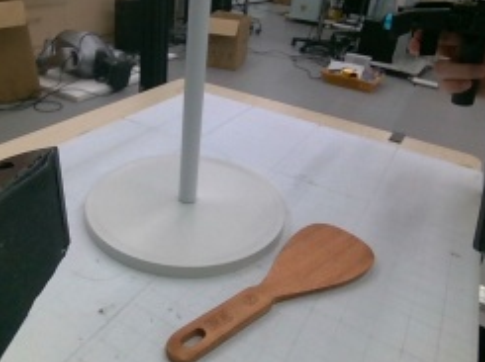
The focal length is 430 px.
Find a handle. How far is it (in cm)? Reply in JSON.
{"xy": [214, 327], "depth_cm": 31.6}
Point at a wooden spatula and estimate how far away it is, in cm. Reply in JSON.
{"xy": [325, 258], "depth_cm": 40.3}
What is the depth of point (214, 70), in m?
3.155
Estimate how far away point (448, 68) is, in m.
0.467
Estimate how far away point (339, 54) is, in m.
3.632
